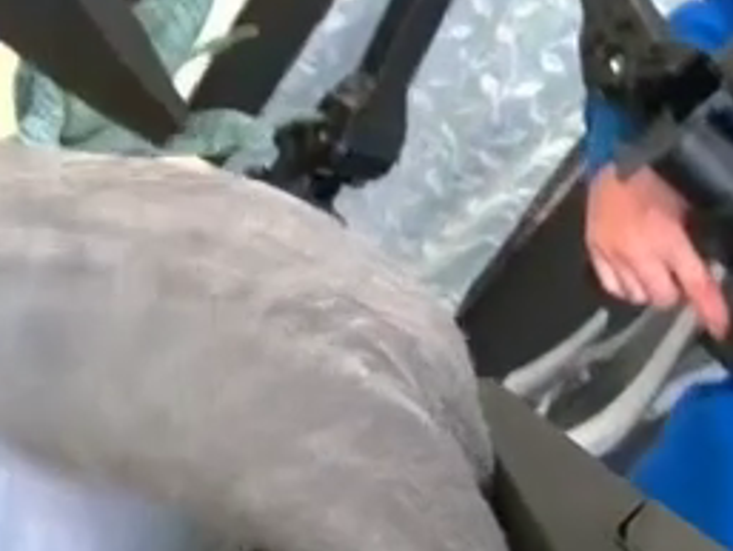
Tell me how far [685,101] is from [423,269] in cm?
204.2

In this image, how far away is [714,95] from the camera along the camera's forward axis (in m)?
0.600

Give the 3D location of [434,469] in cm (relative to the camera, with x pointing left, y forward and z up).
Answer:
(-0.6, 7.8, -1.6)

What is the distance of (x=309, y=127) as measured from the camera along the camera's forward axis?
0.861m

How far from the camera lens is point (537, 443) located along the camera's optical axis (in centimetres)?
8.5

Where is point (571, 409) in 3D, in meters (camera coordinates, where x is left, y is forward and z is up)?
(-0.325, 1.455, -0.212)

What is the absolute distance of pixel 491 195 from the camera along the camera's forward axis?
2.518 metres

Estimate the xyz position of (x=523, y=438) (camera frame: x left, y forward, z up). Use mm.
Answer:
(-15, 87, -15)

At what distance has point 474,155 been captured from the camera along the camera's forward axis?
2.563m

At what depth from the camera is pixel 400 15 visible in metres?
0.803

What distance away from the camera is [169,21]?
591 mm

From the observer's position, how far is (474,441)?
85mm

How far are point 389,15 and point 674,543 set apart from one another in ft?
2.578

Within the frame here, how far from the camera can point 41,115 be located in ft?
1.714
